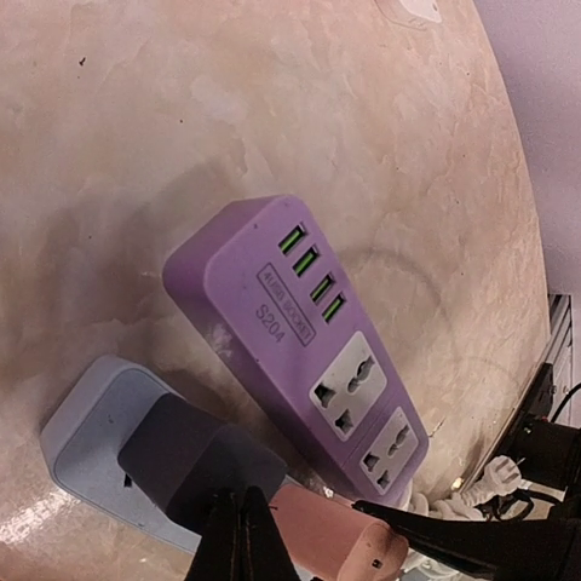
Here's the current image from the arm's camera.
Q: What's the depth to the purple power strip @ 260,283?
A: 0.135 m.
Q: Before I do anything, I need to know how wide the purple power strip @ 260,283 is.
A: roughly 0.053 m
